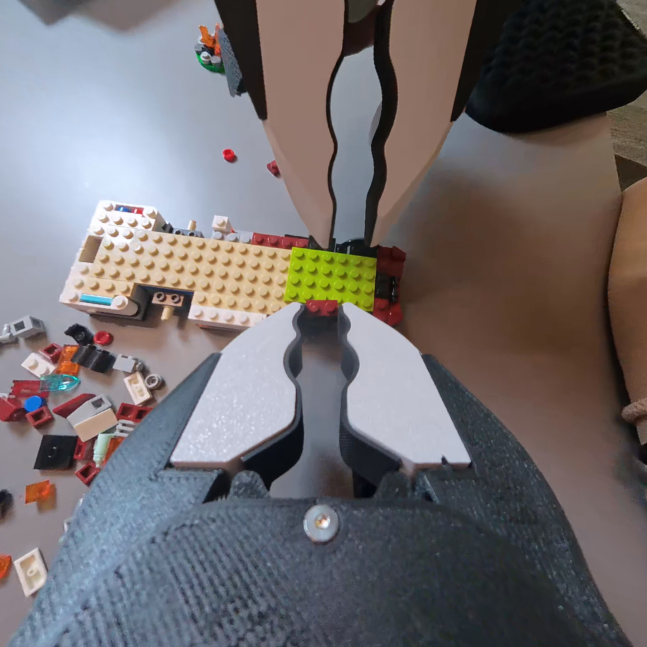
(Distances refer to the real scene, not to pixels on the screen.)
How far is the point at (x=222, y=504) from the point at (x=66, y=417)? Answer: Around 15.2cm.
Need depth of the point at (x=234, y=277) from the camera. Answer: Looks like 15.8cm.
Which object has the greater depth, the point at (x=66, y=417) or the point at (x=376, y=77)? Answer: The point at (x=376, y=77) is the farther one.
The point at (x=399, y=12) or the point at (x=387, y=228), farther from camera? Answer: The point at (x=387, y=228) is the farther one.
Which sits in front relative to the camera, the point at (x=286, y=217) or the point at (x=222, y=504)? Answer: It looks like the point at (x=222, y=504) is nearer.
